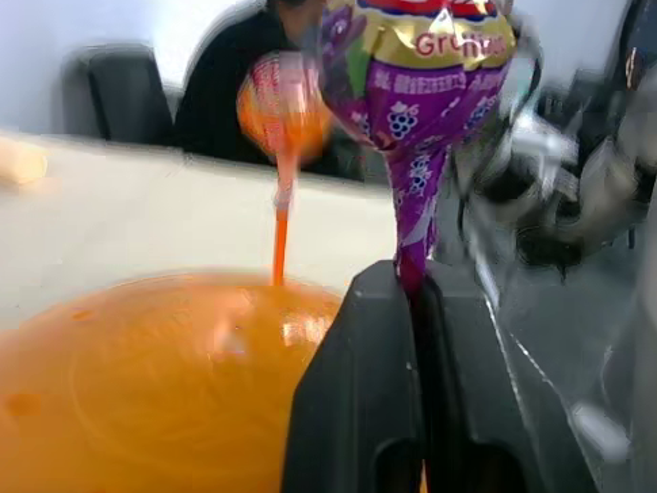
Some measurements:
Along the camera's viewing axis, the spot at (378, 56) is 8.6 cm out.
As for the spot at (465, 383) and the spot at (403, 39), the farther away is the spot at (403, 39).
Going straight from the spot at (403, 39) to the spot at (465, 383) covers 5.4 cm.
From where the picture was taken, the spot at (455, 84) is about 8.6 cm away.
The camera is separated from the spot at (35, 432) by 11.4 cm.
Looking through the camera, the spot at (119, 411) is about 12.1 cm away.
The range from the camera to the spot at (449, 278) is 8.5 cm.
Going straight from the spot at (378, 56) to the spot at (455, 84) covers 1.3 cm.
